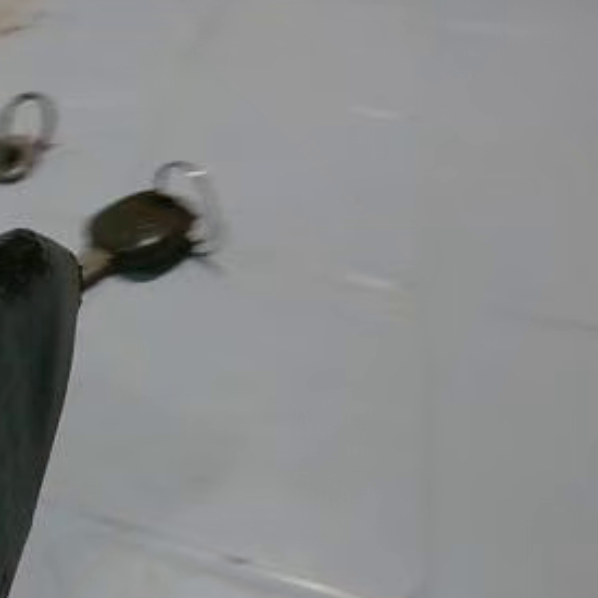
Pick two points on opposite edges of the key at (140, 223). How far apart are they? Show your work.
Real size ≈ 3.0 cm
Edges: (127, 195), (164, 272)
Size in the image = sqrt((164 - 127)^2 + (272 - 195)^2) = 85 px
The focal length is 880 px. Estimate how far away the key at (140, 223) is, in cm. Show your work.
Distance = focal length * real size / size in the image = 880 * 3.0 / 85 = 31.1 cm
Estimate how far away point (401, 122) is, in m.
0.38
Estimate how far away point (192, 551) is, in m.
0.21
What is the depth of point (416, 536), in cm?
21.2
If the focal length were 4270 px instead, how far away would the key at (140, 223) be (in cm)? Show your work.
Distance = focal length * real size / size in the image = 4270 * 3.0 / 85 = 150.7 cm
